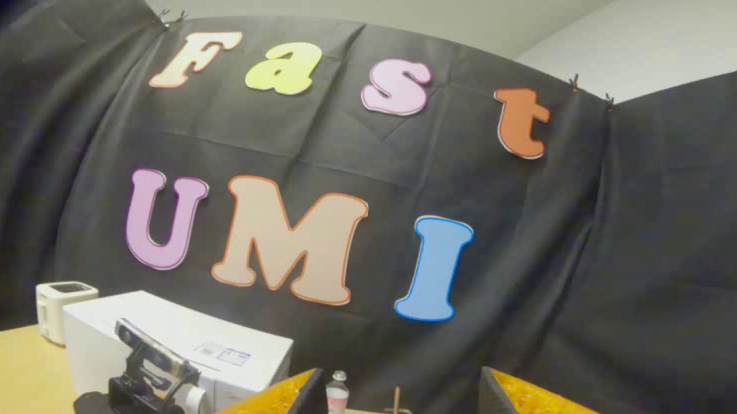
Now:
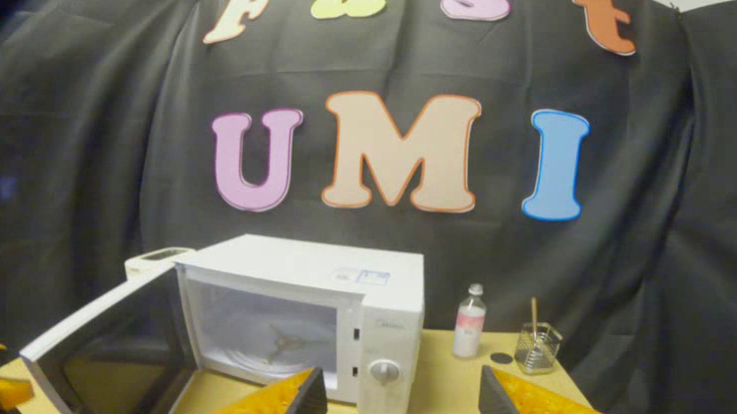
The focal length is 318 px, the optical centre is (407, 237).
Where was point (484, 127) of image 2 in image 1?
[369, 228]
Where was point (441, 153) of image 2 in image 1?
[324, 249]
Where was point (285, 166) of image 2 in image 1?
[185, 233]
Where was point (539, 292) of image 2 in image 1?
[405, 383]
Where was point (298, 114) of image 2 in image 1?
[204, 186]
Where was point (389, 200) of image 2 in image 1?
[271, 285]
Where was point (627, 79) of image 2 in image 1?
[527, 183]
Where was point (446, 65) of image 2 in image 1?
[347, 160]
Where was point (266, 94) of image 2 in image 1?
[184, 157]
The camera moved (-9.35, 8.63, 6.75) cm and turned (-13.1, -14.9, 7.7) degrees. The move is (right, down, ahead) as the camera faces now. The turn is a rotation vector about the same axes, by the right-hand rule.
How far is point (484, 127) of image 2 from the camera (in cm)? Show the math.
Match in image 1: (369, 228)
Lens distortion: too large to triangulate
Depth ≈ 69.4 cm
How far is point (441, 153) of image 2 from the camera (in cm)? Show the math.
Match in image 1: (324, 249)
Lens distortion: too large to triangulate
Depth ≈ 71.8 cm
